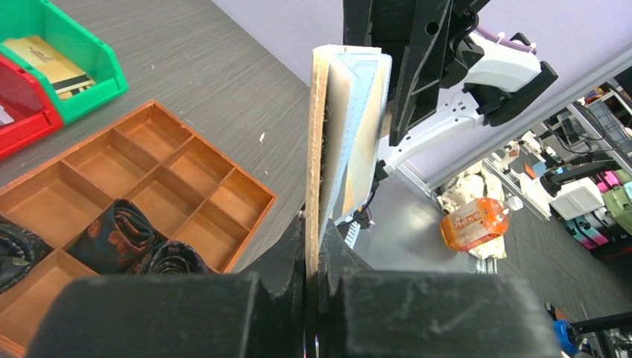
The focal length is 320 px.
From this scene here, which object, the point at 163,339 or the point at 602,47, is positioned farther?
the point at 602,47

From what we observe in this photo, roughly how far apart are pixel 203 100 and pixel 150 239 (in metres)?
0.343

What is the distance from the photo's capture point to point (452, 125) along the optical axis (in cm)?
55.6

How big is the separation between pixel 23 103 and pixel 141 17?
0.343m

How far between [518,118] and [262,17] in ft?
2.273

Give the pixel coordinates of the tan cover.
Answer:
(313,149)

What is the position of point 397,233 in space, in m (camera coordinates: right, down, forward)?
(0.195, 0.125, 0.766)

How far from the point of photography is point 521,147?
126.5 centimetres

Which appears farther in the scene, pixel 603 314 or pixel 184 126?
pixel 603 314

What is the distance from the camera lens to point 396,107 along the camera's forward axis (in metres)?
0.202

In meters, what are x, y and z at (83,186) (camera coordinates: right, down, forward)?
(-0.301, 0.006, 0.413)

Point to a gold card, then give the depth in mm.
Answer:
(52, 63), 491 mm

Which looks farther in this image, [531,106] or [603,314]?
[603,314]

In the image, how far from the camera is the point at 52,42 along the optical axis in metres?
0.501

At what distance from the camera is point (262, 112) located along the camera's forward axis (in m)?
0.727

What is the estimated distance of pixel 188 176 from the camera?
53.1 cm

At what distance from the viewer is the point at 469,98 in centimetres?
54.7

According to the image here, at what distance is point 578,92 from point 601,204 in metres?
4.198

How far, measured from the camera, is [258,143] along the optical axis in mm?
666
